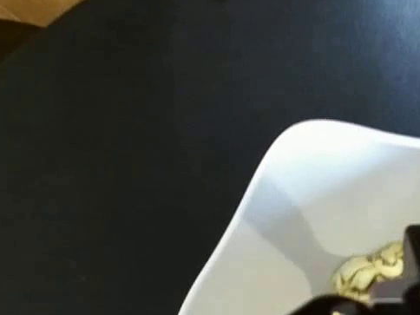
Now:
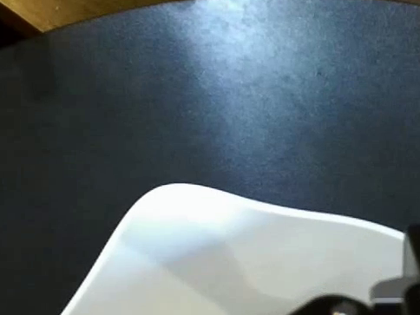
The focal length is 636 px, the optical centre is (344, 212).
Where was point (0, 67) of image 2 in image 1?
out of view
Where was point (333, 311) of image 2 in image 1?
on the gripper
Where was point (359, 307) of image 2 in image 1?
on the gripper
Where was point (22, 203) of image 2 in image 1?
[199, 102]
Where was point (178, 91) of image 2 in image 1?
out of view
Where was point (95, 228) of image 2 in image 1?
[263, 133]
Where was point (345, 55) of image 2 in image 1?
out of view
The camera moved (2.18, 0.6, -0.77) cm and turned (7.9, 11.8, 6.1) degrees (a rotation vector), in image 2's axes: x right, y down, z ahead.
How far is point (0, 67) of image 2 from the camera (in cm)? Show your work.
Match in image 1: out of view, so can't triangulate
Depth ≈ 47.4 cm
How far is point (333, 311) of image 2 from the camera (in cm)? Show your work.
Match in image 1: it moves with the camera, so can't triangulate
Depth ≈ 11.9 cm
